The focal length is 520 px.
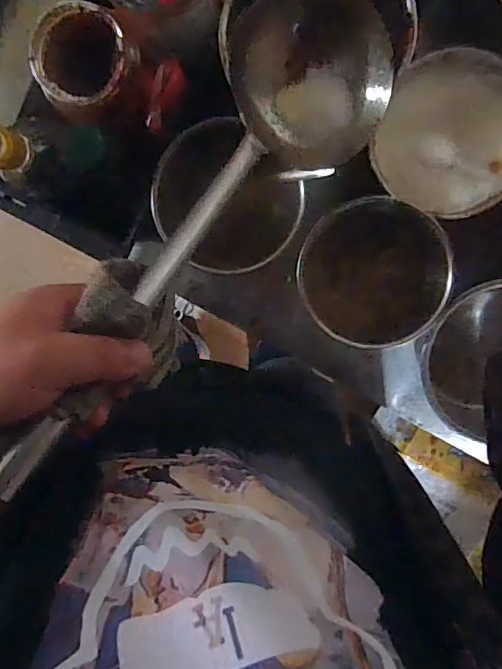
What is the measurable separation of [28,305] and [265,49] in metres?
0.272

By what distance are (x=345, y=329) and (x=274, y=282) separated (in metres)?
0.093

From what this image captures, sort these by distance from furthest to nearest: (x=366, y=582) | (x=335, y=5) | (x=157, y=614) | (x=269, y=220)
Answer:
(x=269, y=220) → (x=335, y=5) → (x=366, y=582) → (x=157, y=614)

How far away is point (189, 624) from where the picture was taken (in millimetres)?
230

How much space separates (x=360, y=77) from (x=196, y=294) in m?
0.263

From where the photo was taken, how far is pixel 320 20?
0.392 meters

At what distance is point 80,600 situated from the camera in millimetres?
240

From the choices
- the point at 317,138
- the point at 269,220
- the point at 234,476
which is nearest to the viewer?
the point at 234,476

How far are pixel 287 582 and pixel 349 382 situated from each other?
1.176 feet

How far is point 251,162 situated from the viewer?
1.222 feet

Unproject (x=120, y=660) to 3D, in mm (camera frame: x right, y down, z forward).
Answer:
(-54, 134, 219)

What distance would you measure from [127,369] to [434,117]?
0.369m

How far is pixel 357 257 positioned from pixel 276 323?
113 millimetres

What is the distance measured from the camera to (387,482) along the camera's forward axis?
16.11 inches

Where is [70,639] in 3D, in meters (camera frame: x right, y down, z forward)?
(-0.077, 0.128, 0.223)

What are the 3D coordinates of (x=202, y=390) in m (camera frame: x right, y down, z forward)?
(-0.036, 0.041, 0.391)

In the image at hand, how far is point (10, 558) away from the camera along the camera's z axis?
251 mm

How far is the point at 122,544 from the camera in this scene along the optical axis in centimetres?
26.2

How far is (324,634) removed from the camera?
233mm

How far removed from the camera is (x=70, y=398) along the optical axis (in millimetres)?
266

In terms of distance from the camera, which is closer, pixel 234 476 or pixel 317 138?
pixel 234 476

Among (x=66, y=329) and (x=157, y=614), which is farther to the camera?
(x=66, y=329)

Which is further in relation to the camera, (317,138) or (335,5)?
(317,138)
